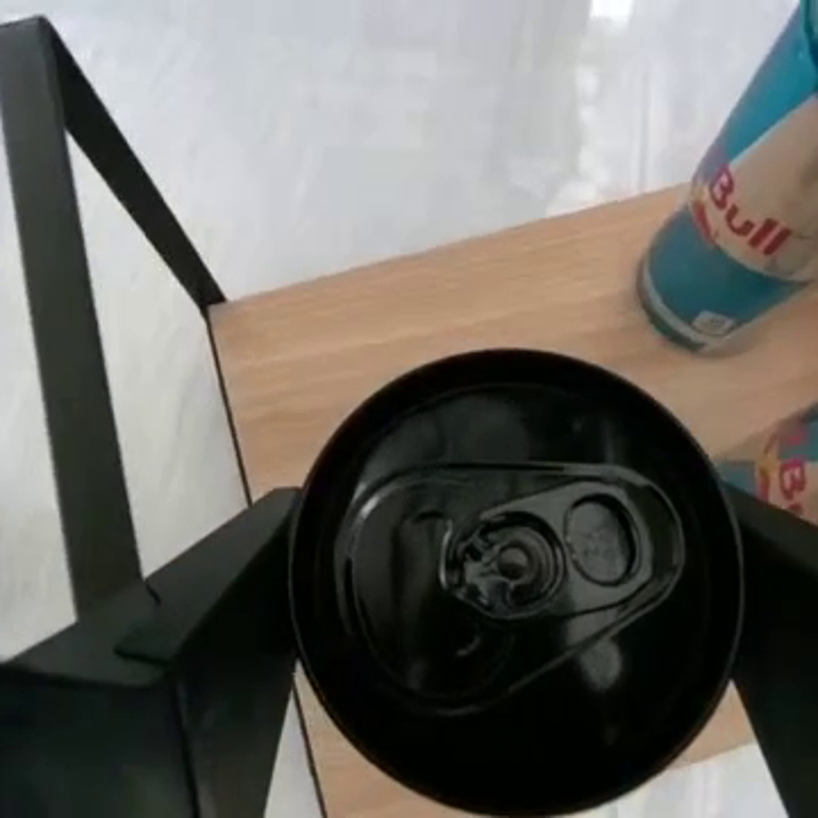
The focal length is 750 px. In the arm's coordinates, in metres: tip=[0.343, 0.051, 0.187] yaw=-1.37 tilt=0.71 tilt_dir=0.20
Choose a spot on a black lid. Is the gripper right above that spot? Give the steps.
Black lid: pixel (514, 548)
Going straight down, the gripper lands at: (503, 534)
Error right in the picture ≈ 0.000 m
Error up in the picture ≈ -0.004 m
Picture right, in the arm's axes = (cos(yaw), sin(yaw)) = (cos(-1.37), sin(-1.37)) = (0.199, -0.980)
Picture up, in the arm's axes = (-sin(yaw), cos(yaw)) = (0.980, 0.199)
Move = error right × picture right + error up × picture up = 0.000 × (0.199, -0.980) + (-0.004) × (0.980, 0.199) = (-0.004, -0.001) m
Goal = tip + move = (0.343, 0.051) + (-0.004, -0.001) = (0.339, 0.050) m
Distance to move = √((-0.004)² + (-0.001)²) = 0.004 m
Lined up (within 0.02 m)? 0.004 < 0.02, so yes
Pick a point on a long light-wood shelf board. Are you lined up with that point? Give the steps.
Long light-wood shelf board: pixel (530, 285)
Going straight down, the gripper lands at: (503, 534)
Error right in the picture ≈ 0.025 m
Error up in the picture ≈ 0.116 m
Picture right, in the arm's axes = (cos(yaw), sin(yaw)) = (cos(-1.37), sin(-1.37)) = (0.199, -0.980)
Picture up, in the arm's axes = (-sin(yaw), cos(yaw)) = (0.980, 0.199)
Move = error right × picture right + error up × picture up = 0.025 × (0.199, -0.980) + 0.116 × (0.980, 0.199) = (0.119, -0.001) m
Goal = tip + move = (0.343, 0.051) + (0.119, -0.001) = (0.462, 0.050) m
Distance to move = √(0.119² + (-0.001)²) = 0.119 m
Lined up (within 0.02 m)? 0.119 ≥ 0.02, so no
